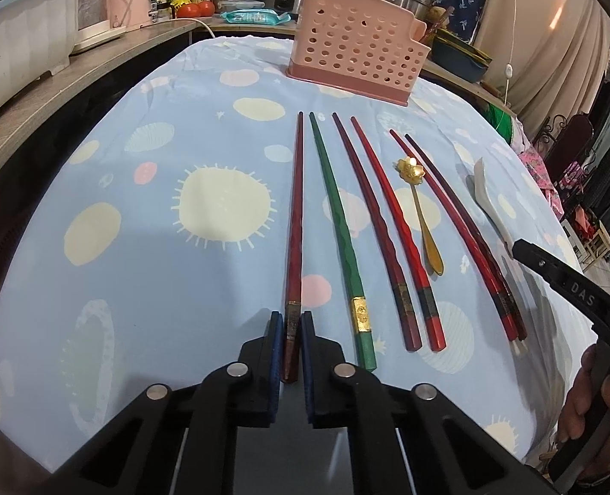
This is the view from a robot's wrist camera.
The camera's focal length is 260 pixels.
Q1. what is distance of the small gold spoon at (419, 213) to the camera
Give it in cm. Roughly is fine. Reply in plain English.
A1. The small gold spoon at (419, 213) lies at roughly 19 centimetres from the camera.

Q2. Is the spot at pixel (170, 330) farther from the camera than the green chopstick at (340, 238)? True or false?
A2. False.

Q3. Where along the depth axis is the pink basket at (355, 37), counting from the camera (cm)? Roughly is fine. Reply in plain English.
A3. The pink basket at (355, 37) sits 25 centimetres from the camera.

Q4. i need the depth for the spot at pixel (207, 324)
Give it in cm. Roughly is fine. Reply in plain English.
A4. Along the camera's viewing axis, the spot at pixel (207, 324) is 12 centimetres out.

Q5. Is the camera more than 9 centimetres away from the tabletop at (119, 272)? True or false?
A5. True.

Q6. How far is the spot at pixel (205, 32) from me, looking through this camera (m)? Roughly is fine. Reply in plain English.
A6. In camera coordinates, the spot at pixel (205, 32) has a depth of 0.46 metres.

